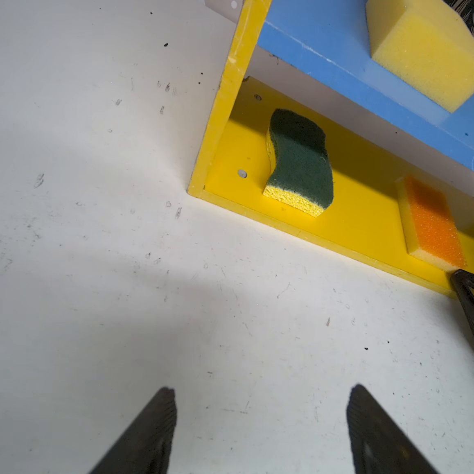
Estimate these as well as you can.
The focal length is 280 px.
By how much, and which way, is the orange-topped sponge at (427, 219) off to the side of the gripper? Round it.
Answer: Right: 8 inches.
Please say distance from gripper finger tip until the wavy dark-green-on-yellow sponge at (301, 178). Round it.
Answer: Around 8 inches.
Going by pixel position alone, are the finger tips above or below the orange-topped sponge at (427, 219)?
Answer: Below.
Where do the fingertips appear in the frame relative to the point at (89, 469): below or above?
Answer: Above.
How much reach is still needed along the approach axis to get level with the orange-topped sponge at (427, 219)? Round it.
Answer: Around 10 inches.
